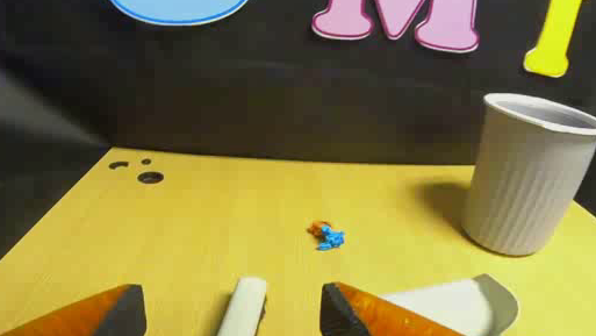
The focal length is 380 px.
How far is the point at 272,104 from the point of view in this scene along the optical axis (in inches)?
26.37

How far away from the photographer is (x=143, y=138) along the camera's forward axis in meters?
0.681

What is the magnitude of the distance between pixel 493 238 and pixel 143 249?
1.683ft

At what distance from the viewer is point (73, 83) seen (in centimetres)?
58.5

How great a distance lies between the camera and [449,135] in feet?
2.492

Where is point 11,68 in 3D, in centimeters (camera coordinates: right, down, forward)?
(-55.3, -20.9, 53.9)

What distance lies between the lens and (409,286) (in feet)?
1.498

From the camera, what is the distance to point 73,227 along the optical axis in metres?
0.477

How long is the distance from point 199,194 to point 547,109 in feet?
2.151

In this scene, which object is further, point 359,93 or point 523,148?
point 359,93

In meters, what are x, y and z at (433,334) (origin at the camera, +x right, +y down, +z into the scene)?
(0.047, 0.063, 0.107)

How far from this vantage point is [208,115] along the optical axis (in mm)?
672

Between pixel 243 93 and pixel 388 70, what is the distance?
10.75 inches

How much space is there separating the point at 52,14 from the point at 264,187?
53.1 centimetres

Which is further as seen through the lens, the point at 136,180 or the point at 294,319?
the point at 136,180

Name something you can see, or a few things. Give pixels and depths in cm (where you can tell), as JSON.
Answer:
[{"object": "dustpan", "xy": [462, 304]}, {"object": "yellow desktop", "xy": [206, 208], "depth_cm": 58.5}, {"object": "bin", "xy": [529, 173], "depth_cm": 43.8}]

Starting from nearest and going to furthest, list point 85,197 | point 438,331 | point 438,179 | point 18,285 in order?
1. point 438,331
2. point 18,285
3. point 85,197
4. point 438,179

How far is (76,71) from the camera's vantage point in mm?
573
